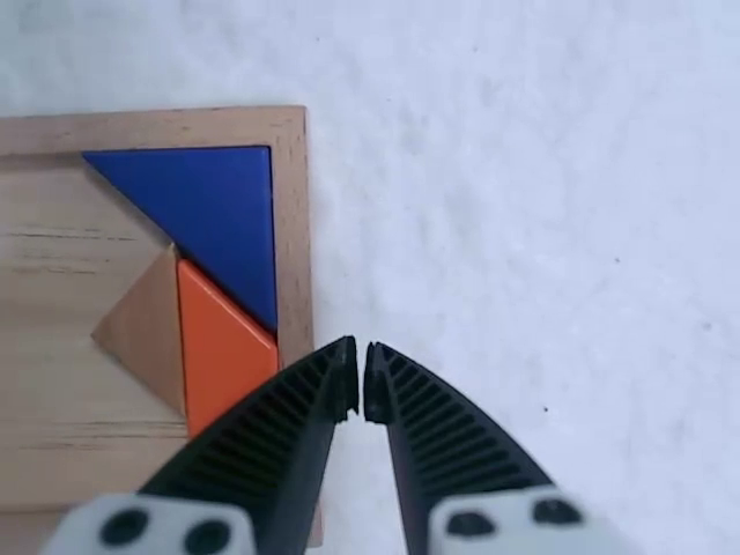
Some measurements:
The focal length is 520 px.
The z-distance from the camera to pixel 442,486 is 8.4 centimeters.
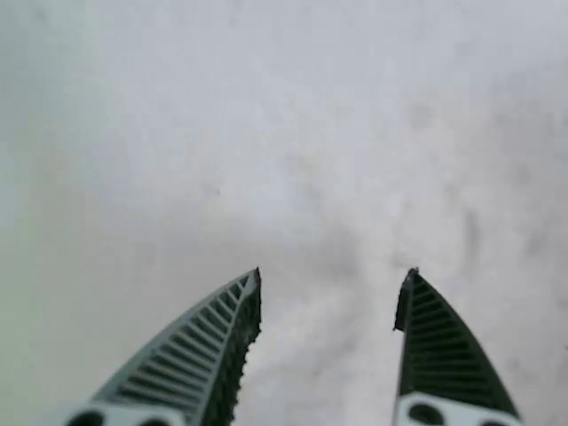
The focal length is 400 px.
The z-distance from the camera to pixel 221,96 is 13.9 centimeters.
